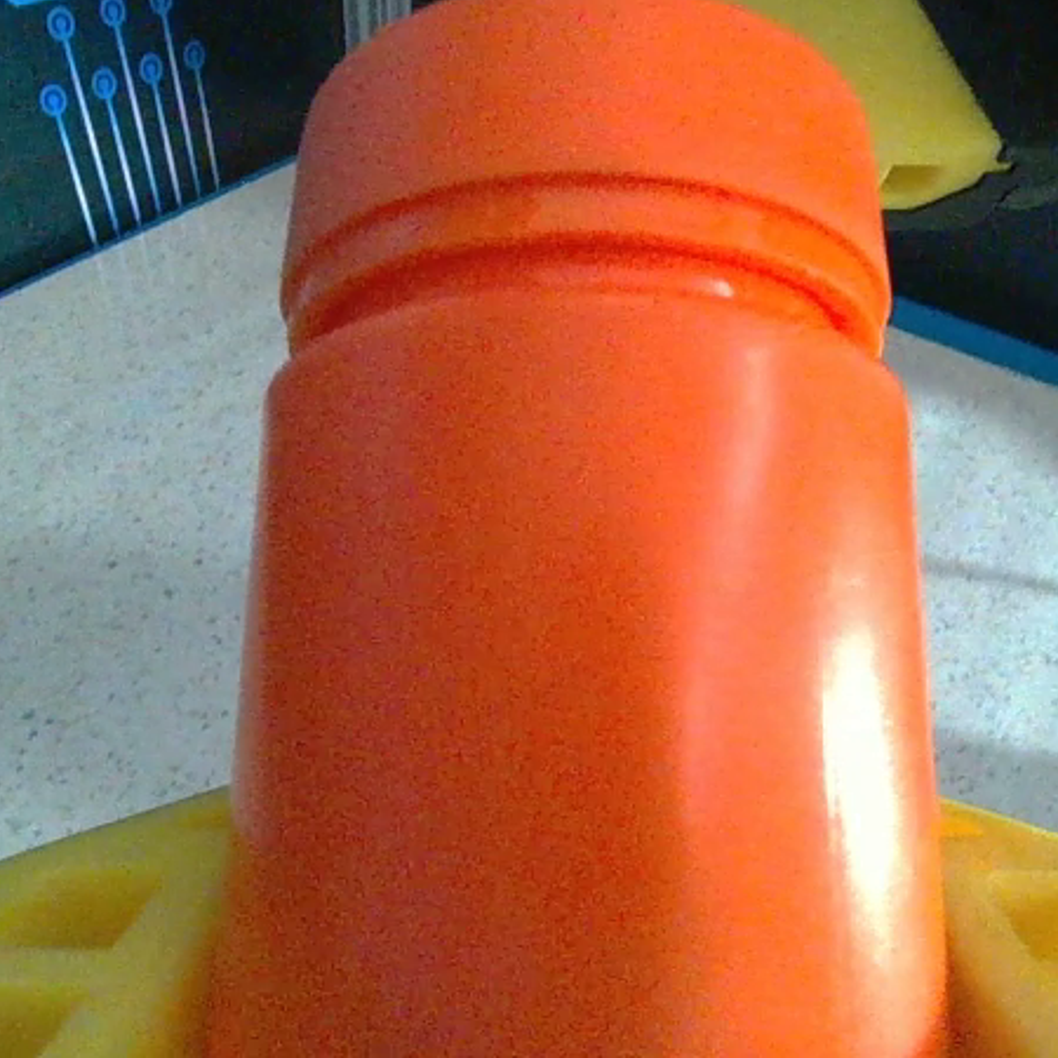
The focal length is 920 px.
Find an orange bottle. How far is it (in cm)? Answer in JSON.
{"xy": [584, 635], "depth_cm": 5.0}
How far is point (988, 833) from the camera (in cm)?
7.1
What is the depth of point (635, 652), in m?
0.050
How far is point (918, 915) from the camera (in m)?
0.056
